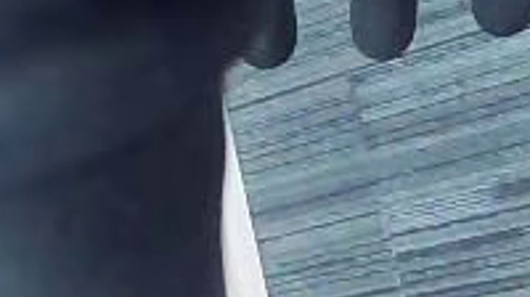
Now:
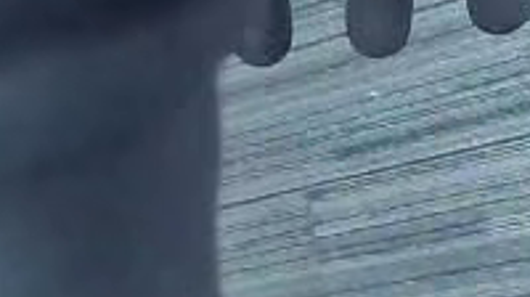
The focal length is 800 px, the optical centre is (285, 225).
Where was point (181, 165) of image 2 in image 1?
on the gripper
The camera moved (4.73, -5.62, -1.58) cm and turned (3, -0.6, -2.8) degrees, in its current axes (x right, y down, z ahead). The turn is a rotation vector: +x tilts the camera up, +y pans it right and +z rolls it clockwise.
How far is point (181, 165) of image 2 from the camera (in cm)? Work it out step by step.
In image 1: it moves with the camera, so can't triangulate
Depth ≈ 5.5 cm
